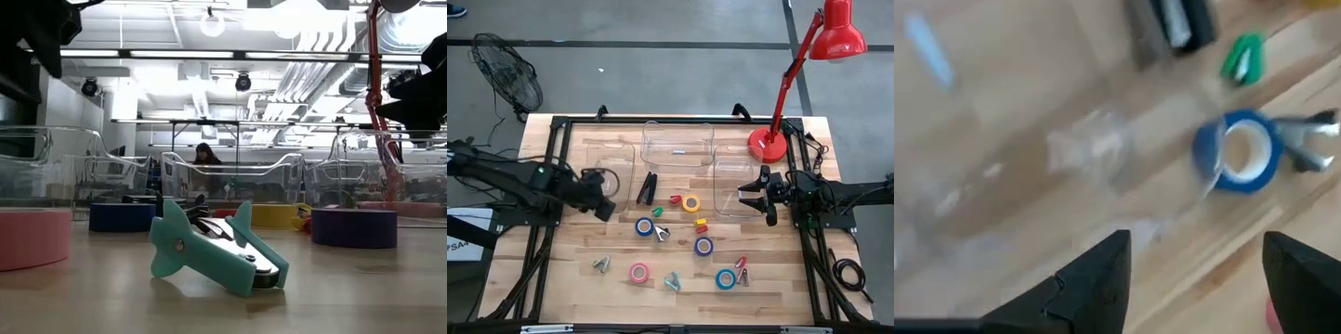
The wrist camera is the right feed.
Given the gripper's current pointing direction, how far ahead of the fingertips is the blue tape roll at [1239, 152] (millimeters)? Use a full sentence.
The remaining forward travel before the fingers are even with the blue tape roll at [1239, 152] is 166 millimeters.
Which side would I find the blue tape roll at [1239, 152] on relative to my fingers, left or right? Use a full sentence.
The side of the gripper that the blue tape roll at [1239, 152] is on is the right.
